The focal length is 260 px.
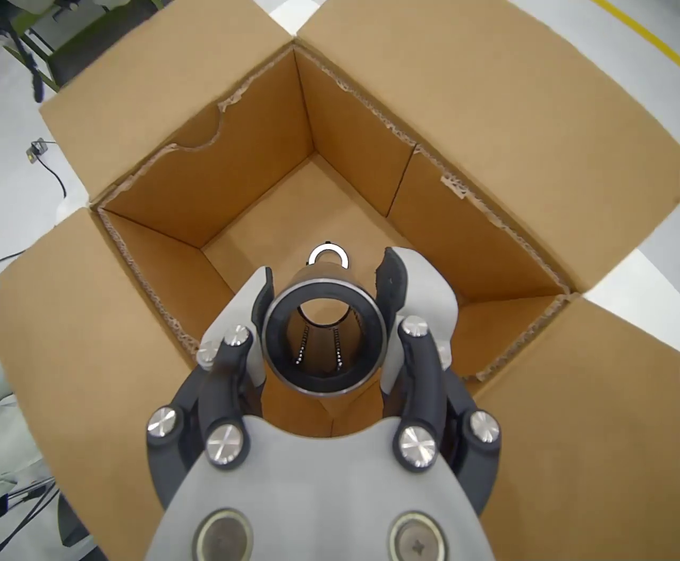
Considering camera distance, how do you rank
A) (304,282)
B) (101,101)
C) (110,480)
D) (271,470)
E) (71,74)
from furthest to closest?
1. (71,74)
2. (101,101)
3. (110,480)
4. (304,282)
5. (271,470)

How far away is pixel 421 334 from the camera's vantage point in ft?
0.278

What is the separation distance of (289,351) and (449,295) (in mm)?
71

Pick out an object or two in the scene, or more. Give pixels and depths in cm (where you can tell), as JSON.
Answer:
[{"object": "ring", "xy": [329, 254]}, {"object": "open box", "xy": [255, 175], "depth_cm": 31.2}, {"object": "metal sleeve", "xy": [325, 383], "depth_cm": 10.7}]

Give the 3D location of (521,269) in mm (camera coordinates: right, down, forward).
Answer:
(150, 0, 188)

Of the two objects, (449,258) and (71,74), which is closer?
(449,258)

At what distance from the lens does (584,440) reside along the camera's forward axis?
138 mm

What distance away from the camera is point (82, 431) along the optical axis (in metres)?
0.159

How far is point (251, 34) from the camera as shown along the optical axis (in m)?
0.216

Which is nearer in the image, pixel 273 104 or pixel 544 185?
pixel 544 185

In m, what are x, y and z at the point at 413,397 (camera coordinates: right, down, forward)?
(0.024, 0.036, 0.069)

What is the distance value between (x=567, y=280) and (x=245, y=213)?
35.2cm

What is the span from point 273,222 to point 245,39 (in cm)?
19.6

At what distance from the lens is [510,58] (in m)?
0.172

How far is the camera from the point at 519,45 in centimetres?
17.0

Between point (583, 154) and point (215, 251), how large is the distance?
0.391 metres

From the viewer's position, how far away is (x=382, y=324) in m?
0.102

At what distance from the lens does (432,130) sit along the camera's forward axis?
18.4 centimetres
